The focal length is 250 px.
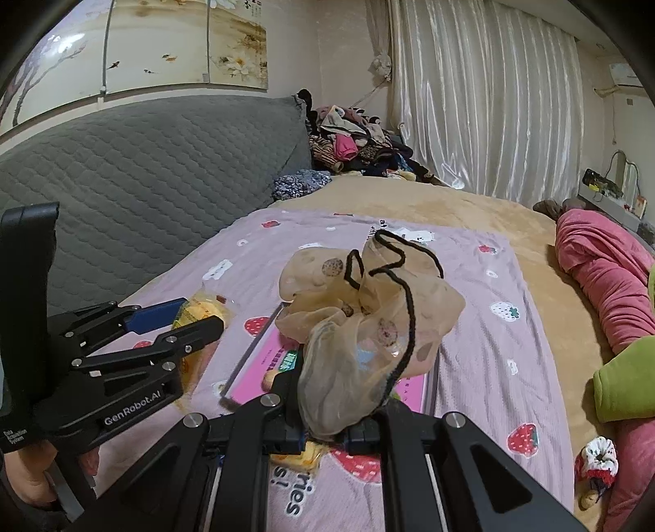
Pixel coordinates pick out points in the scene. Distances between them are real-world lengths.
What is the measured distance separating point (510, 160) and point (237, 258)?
8.502 feet

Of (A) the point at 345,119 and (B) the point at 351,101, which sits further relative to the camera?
(B) the point at 351,101

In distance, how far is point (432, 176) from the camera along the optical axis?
1.872 m

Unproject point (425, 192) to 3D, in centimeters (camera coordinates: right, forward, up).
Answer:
(54.4, 121.8, 50.9)

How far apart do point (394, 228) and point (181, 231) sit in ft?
2.399

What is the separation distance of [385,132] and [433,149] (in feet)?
1.579

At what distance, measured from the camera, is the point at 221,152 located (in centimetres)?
87.8

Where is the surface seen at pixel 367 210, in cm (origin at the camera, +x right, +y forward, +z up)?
(16.9, 97.9, 30.8)

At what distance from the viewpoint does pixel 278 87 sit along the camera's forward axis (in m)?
1.436

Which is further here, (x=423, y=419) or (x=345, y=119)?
(x=345, y=119)

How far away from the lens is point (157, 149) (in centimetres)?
60.5

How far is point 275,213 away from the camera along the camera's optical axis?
94.4 cm

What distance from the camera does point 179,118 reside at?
2.157 feet

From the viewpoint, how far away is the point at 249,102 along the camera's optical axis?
1.046 meters

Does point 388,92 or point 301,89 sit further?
point 388,92

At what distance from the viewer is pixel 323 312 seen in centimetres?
9.7

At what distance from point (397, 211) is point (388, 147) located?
1.014 metres

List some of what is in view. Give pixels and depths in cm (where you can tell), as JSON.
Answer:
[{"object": "pink quilt", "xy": [606, 266]}, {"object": "black cord", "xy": [401, 256]}, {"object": "sheer beige scrunchie", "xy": [364, 323], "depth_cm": 8.5}]
